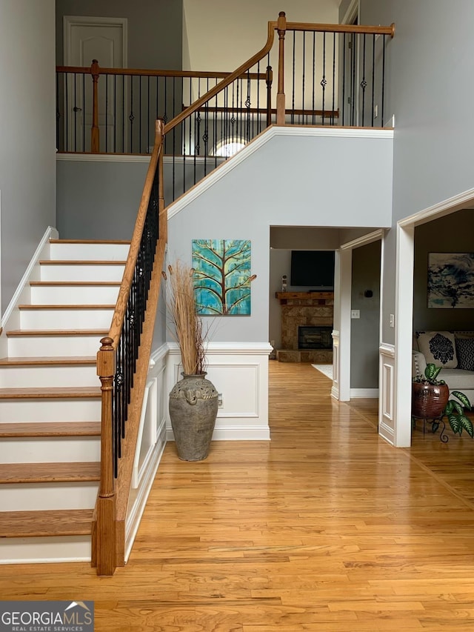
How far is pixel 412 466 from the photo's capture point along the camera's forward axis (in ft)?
12.6

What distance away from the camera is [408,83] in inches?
161

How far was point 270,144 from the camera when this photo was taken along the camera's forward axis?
4461 mm

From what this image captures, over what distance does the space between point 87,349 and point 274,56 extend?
7061 mm

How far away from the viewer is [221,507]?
10.0 feet

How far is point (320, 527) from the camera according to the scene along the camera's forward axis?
9.21ft

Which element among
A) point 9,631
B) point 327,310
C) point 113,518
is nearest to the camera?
point 9,631

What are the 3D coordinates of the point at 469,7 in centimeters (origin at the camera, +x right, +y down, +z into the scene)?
(152, -203, 309)

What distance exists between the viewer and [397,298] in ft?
14.1

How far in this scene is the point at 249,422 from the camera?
4.57 m

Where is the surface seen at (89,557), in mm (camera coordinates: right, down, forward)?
(-740, 1215, 2367)

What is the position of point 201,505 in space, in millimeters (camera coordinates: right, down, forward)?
(-236, 1245, 3088)

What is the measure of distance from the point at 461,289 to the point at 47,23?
226 inches

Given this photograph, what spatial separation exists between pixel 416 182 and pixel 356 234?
4.88 feet

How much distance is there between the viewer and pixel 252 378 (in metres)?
4.55

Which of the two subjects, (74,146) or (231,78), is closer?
(231,78)

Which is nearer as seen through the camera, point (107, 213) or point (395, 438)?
point (395, 438)

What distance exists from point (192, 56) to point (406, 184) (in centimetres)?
594

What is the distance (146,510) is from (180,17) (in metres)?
6.71

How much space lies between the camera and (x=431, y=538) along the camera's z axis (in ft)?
8.84

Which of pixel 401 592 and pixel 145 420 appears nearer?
pixel 401 592

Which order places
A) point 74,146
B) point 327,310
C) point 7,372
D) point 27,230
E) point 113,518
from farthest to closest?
point 327,310, point 74,146, point 27,230, point 7,372, point 113,518

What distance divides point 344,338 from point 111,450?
172 inches
